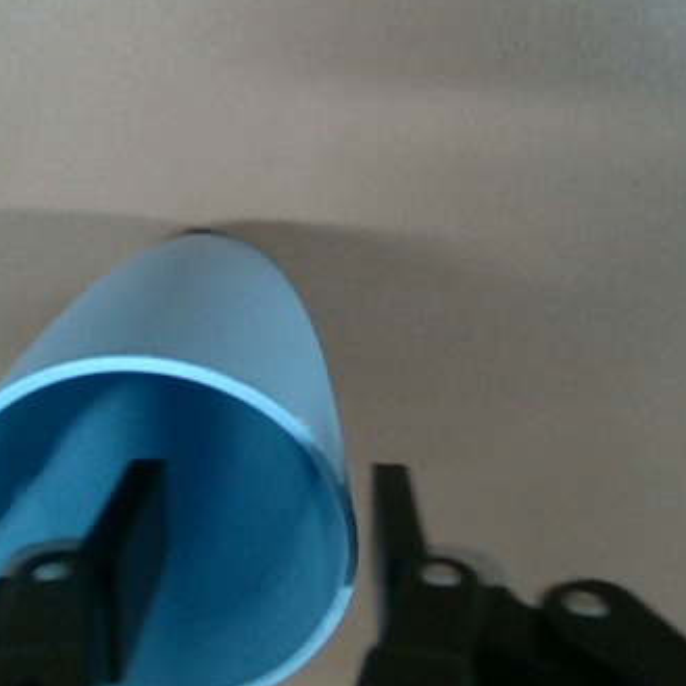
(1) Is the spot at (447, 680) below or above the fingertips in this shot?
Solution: below
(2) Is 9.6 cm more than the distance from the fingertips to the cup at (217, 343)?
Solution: yes
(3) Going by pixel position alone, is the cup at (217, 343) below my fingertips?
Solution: no
